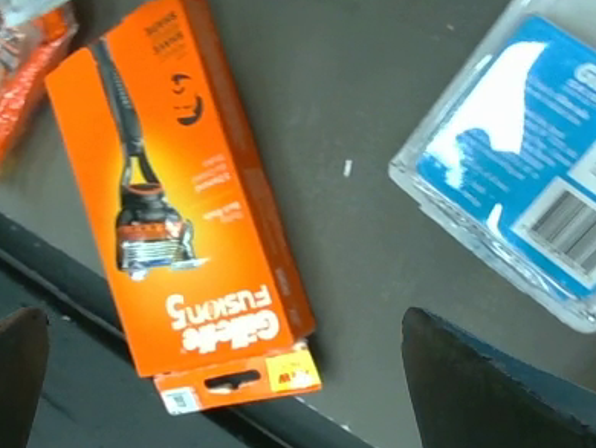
Between the point at (451, 113) and the long box @ (179, 205), the greater distance from the camera belongs to the long box @ (179, 205).
Of the two, the point at (592, 84) and the point at (570, 396), the one nearest the camera is the point at (570, 396).
The scene depth at the point at (584, 191) is 21.8 centimetres.
The point at (19, 120) appears at a camera distance of 33.0 centimetres.
